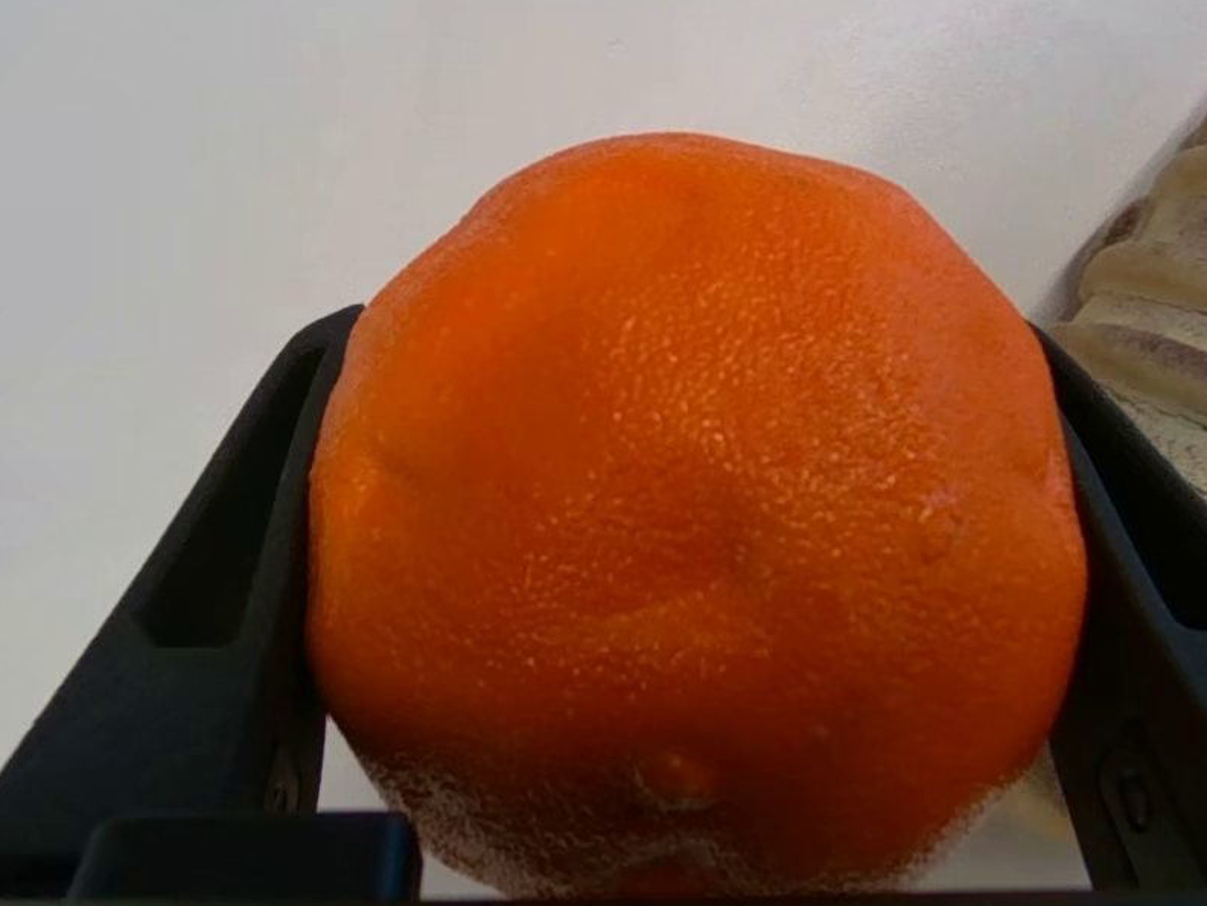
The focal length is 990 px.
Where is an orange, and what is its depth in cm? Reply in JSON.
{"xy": [697, 559], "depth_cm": 6.7}
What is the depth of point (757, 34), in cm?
17.4
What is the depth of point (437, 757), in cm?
7.3
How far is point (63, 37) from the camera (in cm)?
17.6
